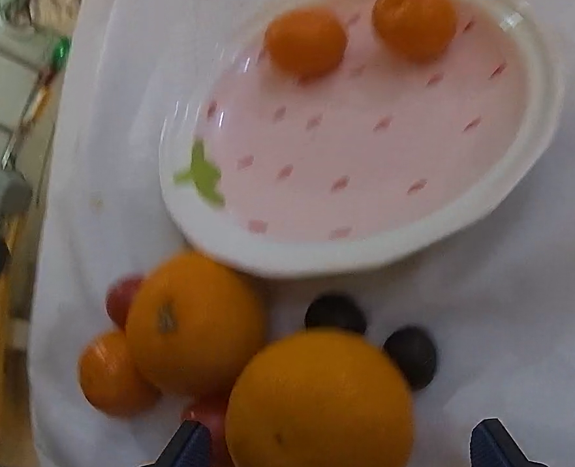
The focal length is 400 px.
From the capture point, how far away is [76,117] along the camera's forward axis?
1.013 ft

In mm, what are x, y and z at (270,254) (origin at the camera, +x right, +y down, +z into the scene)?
(-7, 8, 158)

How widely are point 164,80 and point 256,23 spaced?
0.079 meters

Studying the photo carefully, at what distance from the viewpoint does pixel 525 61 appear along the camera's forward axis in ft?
0.474

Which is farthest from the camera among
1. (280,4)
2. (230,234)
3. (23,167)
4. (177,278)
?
(23,167)

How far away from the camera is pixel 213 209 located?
190 mm

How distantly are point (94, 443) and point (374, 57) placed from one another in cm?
26.3

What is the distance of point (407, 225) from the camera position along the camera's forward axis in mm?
143

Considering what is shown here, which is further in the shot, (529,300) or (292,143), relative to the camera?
(292,143)

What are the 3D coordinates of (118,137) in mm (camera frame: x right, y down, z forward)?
(-118, -71, 260)

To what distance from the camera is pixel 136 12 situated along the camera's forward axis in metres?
0.312

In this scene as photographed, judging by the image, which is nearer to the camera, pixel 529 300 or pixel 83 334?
pixel 529 300

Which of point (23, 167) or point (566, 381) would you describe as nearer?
point (566, 381)

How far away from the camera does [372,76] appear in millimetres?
200

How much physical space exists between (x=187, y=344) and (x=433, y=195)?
0.111 meters

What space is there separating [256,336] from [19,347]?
1439mm

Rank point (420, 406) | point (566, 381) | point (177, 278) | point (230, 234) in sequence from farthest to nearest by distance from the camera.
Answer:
1. point (230, 234)
2. point (177, 278)
3. point (420, 406)
4. point (566, 381)

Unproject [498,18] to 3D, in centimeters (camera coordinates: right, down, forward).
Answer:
(9.6, -11.3, 15.9)

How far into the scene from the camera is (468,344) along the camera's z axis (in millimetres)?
129

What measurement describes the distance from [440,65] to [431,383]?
0.498 ft

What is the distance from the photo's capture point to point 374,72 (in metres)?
0.200

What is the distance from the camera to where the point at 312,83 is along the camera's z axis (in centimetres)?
21.7

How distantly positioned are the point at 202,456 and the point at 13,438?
1649 millimetres
